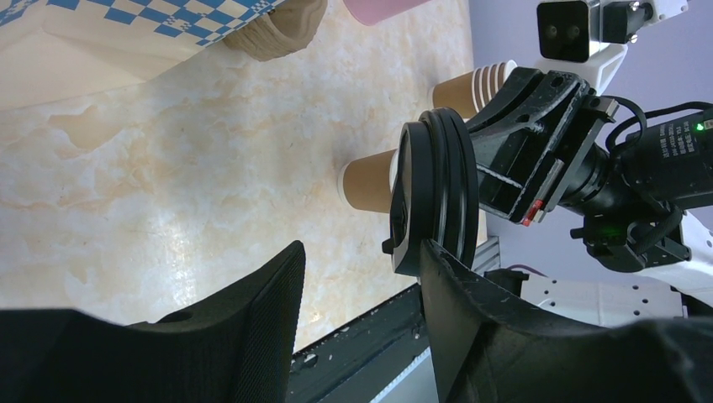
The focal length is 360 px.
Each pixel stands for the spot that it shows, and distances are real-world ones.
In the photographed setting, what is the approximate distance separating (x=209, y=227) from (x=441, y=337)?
27.5 cm

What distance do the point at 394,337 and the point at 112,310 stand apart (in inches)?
15.26

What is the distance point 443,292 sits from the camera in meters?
0.104

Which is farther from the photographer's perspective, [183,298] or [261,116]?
[261,116]

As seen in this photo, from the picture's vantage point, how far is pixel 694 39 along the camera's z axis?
65.9cm

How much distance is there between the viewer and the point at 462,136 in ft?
0.521

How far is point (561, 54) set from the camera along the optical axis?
10.12 inches

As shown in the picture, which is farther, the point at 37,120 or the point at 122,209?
the point at 122,209

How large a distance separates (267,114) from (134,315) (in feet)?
0.729

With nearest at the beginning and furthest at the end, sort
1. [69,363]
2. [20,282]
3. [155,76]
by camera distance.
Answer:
[69,363] → [20,282] → [155,76]

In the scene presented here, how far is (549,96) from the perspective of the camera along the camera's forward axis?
0.228m

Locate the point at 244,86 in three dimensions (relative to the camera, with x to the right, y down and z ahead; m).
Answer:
(-0.118, -0.116, 0.362)

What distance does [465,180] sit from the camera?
0.152 m

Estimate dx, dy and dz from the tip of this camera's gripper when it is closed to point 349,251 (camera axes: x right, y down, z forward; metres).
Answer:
(-0.017, 0.047, 0.333)

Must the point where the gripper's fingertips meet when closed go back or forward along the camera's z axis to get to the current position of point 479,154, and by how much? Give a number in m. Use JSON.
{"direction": "forward", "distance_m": 0.082}

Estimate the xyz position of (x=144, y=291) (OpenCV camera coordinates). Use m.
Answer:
(-0.173, 0.072, 0.285)

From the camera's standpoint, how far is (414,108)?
624 millimetres

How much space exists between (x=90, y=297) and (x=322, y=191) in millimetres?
251

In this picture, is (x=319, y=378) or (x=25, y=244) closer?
(x=25, y=244)

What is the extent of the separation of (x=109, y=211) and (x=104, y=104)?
80mm

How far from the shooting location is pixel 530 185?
0.239 meters

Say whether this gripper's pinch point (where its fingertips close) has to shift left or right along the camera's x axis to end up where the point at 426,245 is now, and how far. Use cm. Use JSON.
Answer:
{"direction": "right", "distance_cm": 2.4}

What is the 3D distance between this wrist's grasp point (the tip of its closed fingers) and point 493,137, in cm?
12.9

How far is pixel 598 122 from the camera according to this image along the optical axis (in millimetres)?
229

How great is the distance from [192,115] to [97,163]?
3.37 inches

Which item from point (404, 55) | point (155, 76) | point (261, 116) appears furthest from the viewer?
point (404, 55)

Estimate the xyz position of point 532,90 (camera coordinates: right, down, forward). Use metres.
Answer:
(0.117, -0.076, 0.248)
